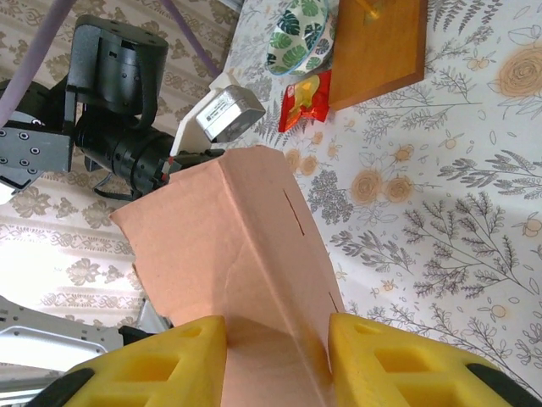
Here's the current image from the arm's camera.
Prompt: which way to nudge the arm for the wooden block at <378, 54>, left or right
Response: From what I can see, right.

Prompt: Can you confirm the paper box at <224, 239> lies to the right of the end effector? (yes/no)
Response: no

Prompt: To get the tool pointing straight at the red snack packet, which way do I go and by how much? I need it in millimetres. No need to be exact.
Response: The move is 47 millimetres to the right and 8 millimetres up.

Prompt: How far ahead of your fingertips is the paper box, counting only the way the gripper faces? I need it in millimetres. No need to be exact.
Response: Looks like 6 millimetres.

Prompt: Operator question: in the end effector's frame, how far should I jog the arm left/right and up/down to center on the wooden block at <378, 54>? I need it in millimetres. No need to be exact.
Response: To center the wooden block at <378, 54> on the tool axis, the gripper moves 122 millimetres to the right and 67 millimetres up.

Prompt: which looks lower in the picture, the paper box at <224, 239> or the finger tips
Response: The finger tips are lower in the picture.

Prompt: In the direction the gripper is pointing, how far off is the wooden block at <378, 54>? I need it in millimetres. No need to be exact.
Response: Roughly 342 millimetres.

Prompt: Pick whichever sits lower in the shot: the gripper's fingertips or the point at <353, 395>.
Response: In the shot, the point at <353, 395> appears lower than the gripper's fingertips.

